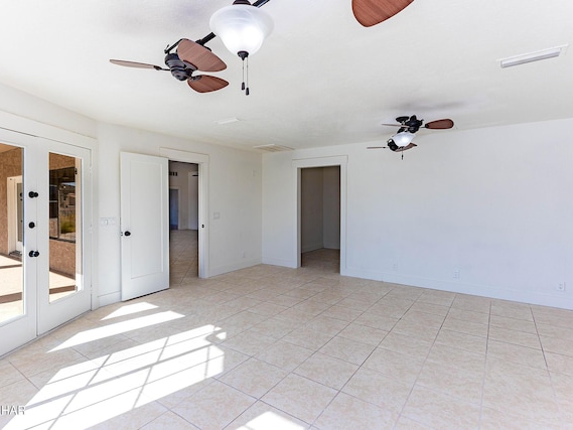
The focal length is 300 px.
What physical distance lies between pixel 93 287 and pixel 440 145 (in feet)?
18.8

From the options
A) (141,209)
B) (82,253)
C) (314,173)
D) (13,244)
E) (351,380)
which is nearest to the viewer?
(351,380)

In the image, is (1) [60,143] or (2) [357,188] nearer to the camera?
(1) [60,143]

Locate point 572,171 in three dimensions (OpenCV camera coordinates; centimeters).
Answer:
(393, -60, 423)

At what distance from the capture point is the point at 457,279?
4.97 meters

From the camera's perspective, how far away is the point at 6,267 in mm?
2867

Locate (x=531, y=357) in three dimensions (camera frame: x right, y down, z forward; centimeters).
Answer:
(233, 137, 292)

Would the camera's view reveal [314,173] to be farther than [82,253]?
Yes

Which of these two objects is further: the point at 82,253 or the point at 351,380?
the point at 82,253

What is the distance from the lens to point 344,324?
362 cm

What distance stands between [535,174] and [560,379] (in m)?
2.99

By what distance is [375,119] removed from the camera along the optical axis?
417cm

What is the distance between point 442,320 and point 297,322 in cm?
183

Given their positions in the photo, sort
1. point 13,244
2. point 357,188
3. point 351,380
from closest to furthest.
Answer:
point 351,380, point 13,244, point 357,188

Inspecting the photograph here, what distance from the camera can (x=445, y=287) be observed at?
505 centimetres

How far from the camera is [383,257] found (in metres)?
5.61

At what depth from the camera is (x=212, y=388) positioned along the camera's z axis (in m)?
2.34

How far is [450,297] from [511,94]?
295 cm

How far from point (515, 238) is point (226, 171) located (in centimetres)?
509

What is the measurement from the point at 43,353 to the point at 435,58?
445cm

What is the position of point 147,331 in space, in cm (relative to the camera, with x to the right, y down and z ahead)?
(-159, 134, 334)

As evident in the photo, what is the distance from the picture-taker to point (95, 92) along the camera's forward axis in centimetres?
302

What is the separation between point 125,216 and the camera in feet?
14.2
